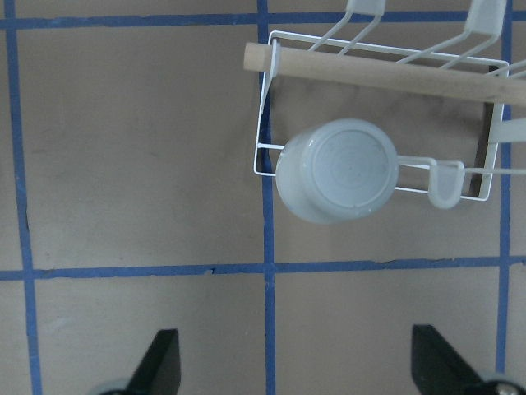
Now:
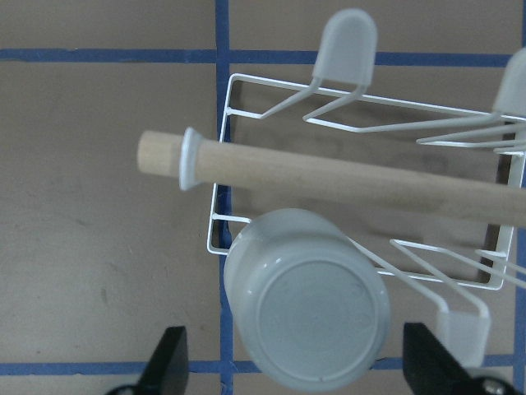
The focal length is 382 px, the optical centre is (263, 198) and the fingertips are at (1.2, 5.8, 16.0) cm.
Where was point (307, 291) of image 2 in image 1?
[345, 150]
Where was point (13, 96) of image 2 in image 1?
[99, 54]
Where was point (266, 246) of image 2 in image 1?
[315, 129]
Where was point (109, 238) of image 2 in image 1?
[175, 166]
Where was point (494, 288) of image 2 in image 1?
[483, 199]
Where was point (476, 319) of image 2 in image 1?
[456, 170]
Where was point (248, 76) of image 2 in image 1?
[284, 33]
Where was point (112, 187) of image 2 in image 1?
[177, 125]
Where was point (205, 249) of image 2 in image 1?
[251, 172]
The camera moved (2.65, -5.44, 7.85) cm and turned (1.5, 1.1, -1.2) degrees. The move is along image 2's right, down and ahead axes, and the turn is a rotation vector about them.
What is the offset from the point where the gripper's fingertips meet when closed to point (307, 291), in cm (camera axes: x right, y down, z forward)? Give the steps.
Same point in image 1: (345, 150)
Lens distortion: small
With the camera's turn undone = (345, 150) rotated by (-1.5, -1.1, 1.2) degrees = (338, 162)
Disparity in y = 162 - 291 = -129 px
Pixels from centre = 162 - 198 = -36 px
Depth = (focal length × move down - pixels from centre × move ahead) / disparity = (382 × (-5.44) - (-36) × 7.85) / (-129) = (-2078.08 - (-282.6)) / (-129) = -1795.48 / (-129) = 13.9 cm
Right of the camera = (x - centre x) × depth / focal length = (307 - 263) × 13.9 / 382 = 1.6 cm
Down from the camera = (y - centre y) × depth / focal length = (291 - 198) × 13.9 / 382 = 3.4 cm
Offset = (right, down, depth) - fingertips = (1.6, 3.4, 13.9) - (1.2, 5.8, 16.0) = (0.4, -2.4, -2.1) cm
Would the fingertips close on that exact spot? no
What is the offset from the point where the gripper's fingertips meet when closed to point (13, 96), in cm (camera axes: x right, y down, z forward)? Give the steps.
Same point in image 1: (99, 54)
Lens distortion: small
With the camera's turn undone = (99, 54) rotated by (-1.5, -1.1, 1.2) degrees = (95, 61)
Disparity in x = 95 - 13 = 82 px
Pixels from centre = 95 - 263 = -168 px
Depth = (focal length × move right - pixels from centre × move ahead) / disparity = (382 × 2.65 - (-168) × 7.85) / 82 = (1012.3 - (-1318.8)) / 82 = 2331.1 / 82 = 28.4 cm
Right of the camera = (x - centre x) × depth / focal length = (13 - 263) × 28.4 / 382 = -18.6 cm
Down from the camera = (y - centre y) × depth / focal length = (96 - 198) × 28.4 / 382 = -7.6 cm
Offset = (right, down, depth) - fingertips = (-18.6, -7.6, 28.4) - (1.2, 5.8, 16.0) = (-19.8, -13.4, 12.4) cm
Would the fingertips close on that exact spot? no
